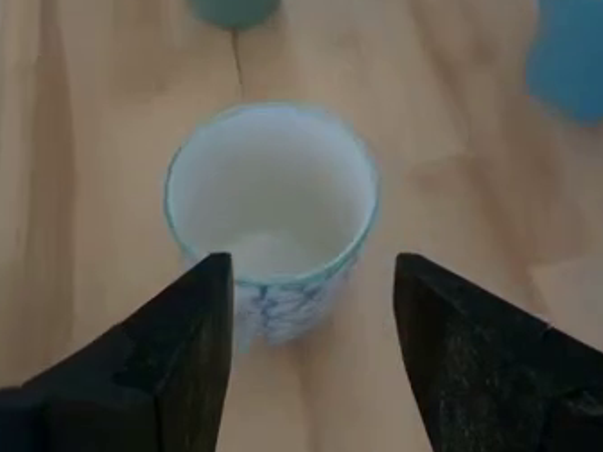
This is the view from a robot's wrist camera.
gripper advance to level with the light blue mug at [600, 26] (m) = 0.234
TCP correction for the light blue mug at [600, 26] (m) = 0.171 to the right / 0.029 up
